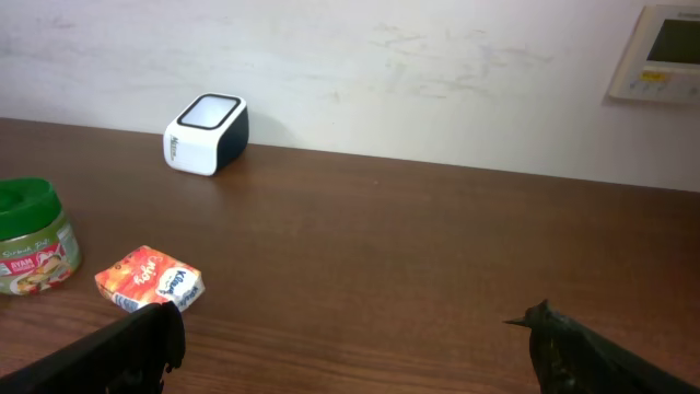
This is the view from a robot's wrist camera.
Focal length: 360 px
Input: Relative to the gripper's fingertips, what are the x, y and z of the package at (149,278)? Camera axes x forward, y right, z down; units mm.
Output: (203, -167, 35)
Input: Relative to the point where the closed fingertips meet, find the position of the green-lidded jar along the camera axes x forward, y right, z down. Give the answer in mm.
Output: (200, -258, 13)
